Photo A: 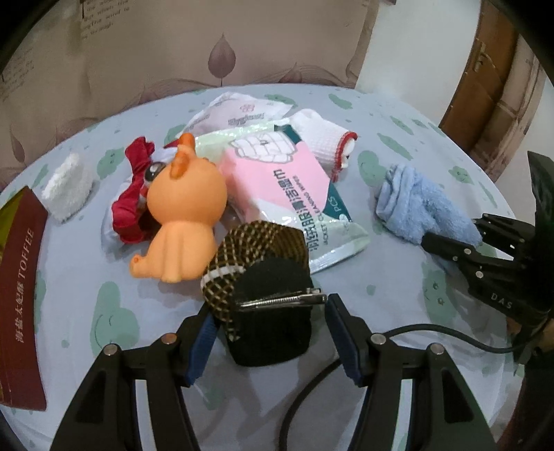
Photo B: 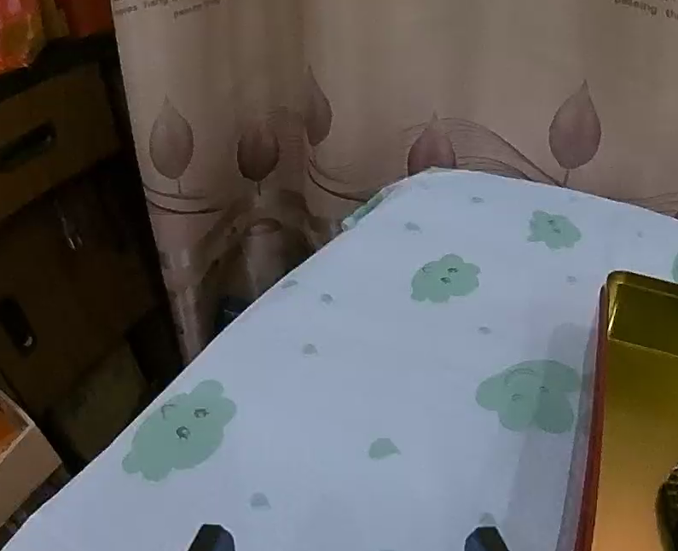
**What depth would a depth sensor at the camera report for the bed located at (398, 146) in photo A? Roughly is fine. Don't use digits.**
Eleven inches

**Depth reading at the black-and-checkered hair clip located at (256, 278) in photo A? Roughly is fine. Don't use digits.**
Four inches

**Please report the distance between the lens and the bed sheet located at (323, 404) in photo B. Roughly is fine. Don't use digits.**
Ten inches

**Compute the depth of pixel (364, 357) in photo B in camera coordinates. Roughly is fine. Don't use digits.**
Eleven inches

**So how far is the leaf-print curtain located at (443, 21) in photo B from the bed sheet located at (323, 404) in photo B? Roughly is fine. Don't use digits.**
Fifteen inches

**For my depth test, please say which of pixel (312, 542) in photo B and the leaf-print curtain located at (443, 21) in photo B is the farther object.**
The leaf-print curtain located at (443, 21) in photo B

